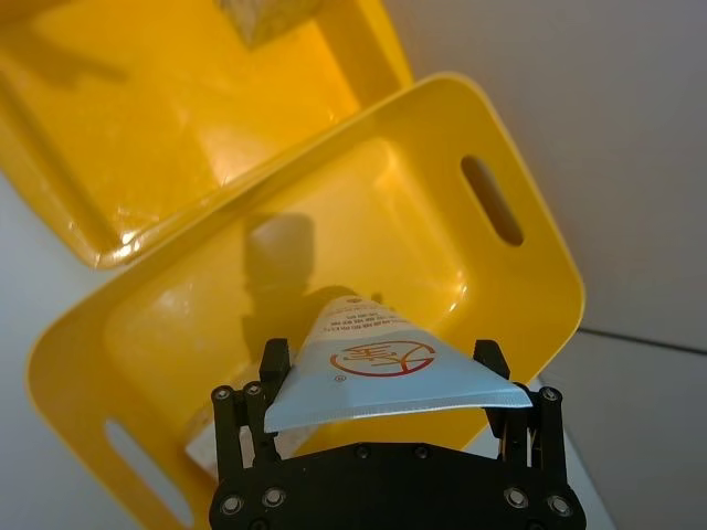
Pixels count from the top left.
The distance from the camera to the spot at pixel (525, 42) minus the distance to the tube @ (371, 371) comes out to 0.097 meters.
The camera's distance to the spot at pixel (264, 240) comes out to 0.345 meters.
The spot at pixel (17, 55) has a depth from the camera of 0.284 meters.
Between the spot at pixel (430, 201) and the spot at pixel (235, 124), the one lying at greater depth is the spot at pixel (430, 201).
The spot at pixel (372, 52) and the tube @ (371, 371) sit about 0.250 meters from each other.
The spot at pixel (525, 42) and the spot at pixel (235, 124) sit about 0.209 meters from each other.
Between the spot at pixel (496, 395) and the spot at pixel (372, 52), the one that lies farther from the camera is the spot at pixel (372, 52).
